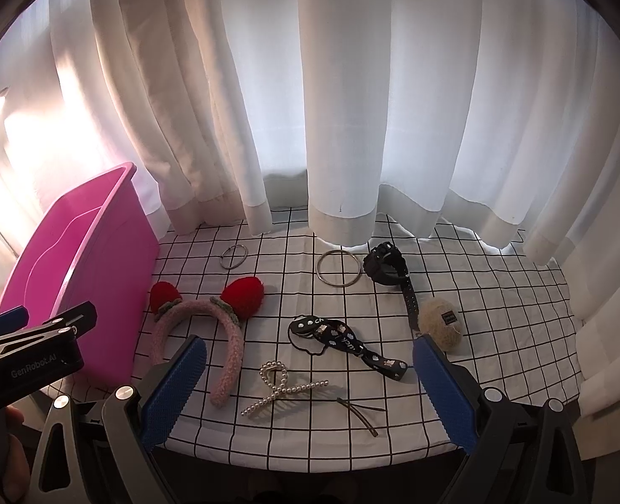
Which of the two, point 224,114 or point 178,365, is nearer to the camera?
point 178,365

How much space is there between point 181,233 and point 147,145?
0.201 metres

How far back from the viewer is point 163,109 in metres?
0.290

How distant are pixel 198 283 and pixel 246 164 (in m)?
0.206

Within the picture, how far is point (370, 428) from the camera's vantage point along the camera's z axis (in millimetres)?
246

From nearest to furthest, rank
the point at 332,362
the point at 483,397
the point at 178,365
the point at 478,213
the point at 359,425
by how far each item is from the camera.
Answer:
the point at 483,397
the point at 178,365
the point at 359,425
the point at 332,362
the point at 478,213

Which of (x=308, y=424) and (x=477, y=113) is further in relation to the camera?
(x=477, y=113)

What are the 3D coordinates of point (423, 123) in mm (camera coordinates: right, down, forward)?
(155, -181, 302)

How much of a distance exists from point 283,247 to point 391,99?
29.6 cm

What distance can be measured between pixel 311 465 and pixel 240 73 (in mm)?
509

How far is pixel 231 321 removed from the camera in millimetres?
319

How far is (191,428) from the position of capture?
246 millimetres

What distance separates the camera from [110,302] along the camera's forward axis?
26.7cm

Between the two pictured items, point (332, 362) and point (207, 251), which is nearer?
point (332, 362)

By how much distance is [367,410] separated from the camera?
0.865 ft

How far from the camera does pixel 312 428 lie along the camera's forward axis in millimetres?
251

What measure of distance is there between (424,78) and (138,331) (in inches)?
21.71

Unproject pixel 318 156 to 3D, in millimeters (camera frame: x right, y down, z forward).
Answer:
(11, -124, 321)

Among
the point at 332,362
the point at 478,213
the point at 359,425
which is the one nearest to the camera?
the point at 359,425

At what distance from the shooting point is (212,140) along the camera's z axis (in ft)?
1.176

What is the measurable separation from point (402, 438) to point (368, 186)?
13.07 inches

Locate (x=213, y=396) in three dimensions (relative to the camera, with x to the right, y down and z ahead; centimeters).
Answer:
(-11.8, 17.3, 26.1)

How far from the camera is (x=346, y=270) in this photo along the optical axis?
15.87 inches
